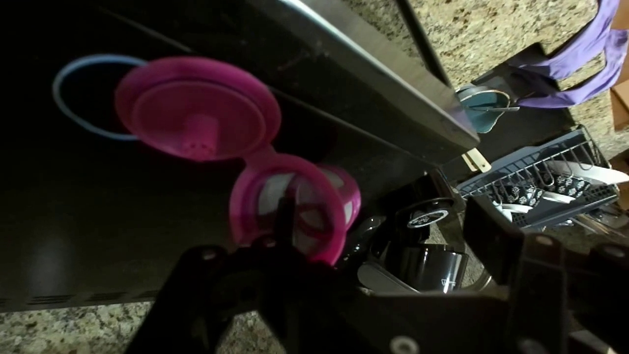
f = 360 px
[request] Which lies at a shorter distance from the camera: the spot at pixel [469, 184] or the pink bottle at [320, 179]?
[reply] the pink bottle at [320, 179]
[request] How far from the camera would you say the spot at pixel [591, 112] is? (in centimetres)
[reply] approx. 90.3 centimetres
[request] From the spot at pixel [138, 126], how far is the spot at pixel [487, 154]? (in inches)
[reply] approx. 43.7 inches
